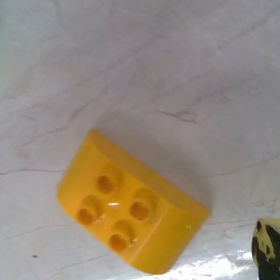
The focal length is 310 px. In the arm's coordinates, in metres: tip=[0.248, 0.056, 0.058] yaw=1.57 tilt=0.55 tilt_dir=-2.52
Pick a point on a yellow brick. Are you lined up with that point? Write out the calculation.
Yellow brick: pixel (134, 204)
Going straight down, the gripper lands at: (145, 211)
Offset right in the picture ≈ -0.005 m
Offset up in the picture ≈ 0.001 m
Picture right, in the arm's axes = (cos(yaw), sin(yaw)) = (cos(1.57), sin(1.57)) = (0.001, 1.000)
Picture up, in the arm's axes = (-sin(yaw), cos(yaw)) = (-1.000, 0.001)
Move = offset right × picture right + offset up × picture up = -0.005 × (0.001, 1.000) + 0.001 × (-1.000, 0.001) = (-0.001, -0.005) m
Goal = tip + move = (0.248, 0.056) + (-0.001, -0.005) = (0.247, 0.051) m
Distance to move = √((-0.001)² + (-0.005)²) = 0.005 m
Lined up (within 0.02 m)? 0.005 < 0.02, so yes
